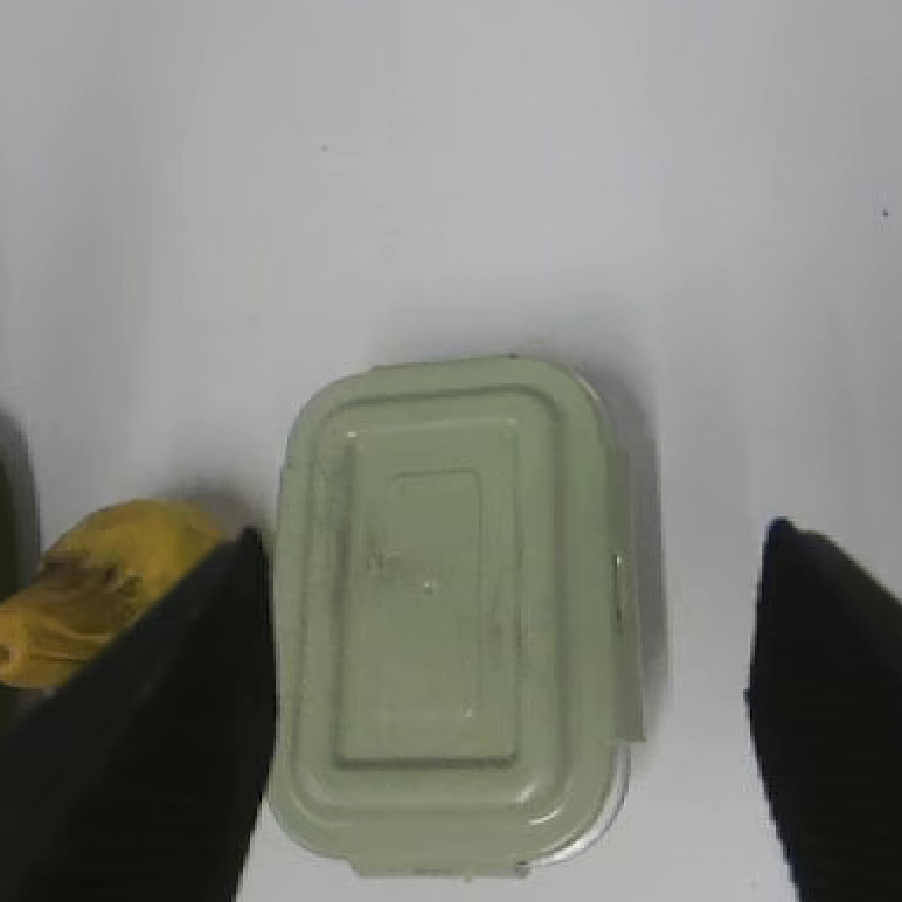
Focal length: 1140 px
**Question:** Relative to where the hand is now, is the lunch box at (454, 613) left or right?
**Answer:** left

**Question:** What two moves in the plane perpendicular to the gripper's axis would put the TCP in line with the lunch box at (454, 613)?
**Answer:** left: 1 cm, down: 12 cm

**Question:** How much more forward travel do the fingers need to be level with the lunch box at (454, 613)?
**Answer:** roughly 16 cm

